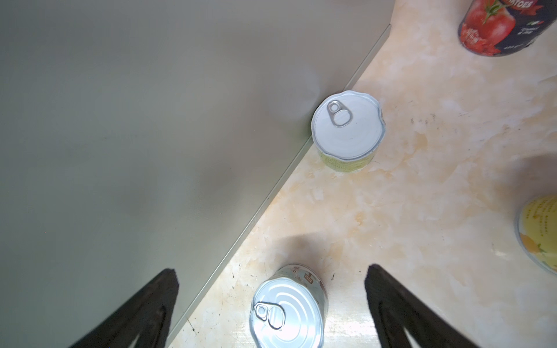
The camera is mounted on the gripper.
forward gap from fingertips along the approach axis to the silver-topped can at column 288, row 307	5 centimeters
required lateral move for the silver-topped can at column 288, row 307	right
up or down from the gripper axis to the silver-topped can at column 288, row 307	down
